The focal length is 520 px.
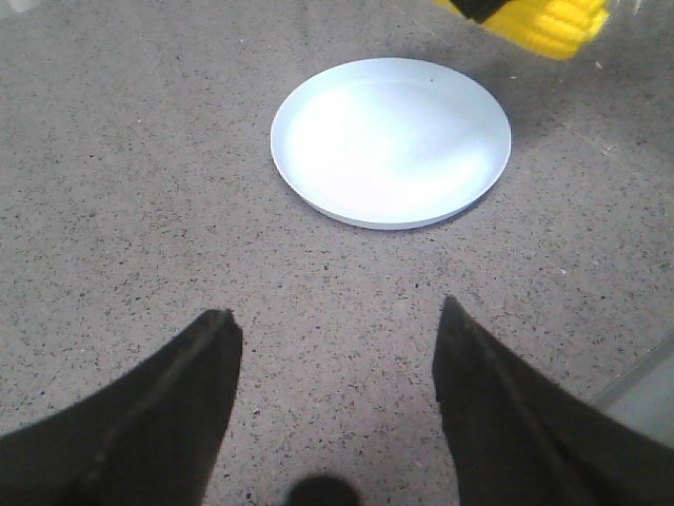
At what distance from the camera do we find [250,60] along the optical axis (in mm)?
499

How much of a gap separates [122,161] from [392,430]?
29.6 cm

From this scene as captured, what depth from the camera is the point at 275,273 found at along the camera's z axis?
349 mm

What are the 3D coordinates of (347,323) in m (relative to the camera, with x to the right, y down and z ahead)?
(0.006, 0.059, 0.324)

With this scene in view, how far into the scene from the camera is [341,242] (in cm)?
36.1

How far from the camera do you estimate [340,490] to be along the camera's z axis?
267mm

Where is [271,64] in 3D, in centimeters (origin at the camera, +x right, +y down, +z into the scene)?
(-6.4, -15.7, 49.4)

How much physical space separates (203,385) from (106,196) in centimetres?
34.0

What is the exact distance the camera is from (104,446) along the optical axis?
0.067m

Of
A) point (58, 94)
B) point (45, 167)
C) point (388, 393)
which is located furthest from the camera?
point (58, 94)

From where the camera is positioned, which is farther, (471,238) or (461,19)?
(461,19)

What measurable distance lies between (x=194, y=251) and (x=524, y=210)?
0.237 m

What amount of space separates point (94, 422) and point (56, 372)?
282mm

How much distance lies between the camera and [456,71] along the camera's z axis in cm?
43.9

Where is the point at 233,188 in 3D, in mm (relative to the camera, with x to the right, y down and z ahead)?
(-81, -32, 398)

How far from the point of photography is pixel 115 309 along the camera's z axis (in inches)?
13.29

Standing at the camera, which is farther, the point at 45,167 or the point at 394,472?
the point at 45,167

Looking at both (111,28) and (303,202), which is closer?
(303,202)

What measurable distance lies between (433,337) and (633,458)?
0.828 feet

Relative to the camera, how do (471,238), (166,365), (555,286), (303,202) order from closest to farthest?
(166,365) < (555,286) < (471,238) < (303,202)

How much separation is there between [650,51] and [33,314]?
0.550m

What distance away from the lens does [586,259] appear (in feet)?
1.130

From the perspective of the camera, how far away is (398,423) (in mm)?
286
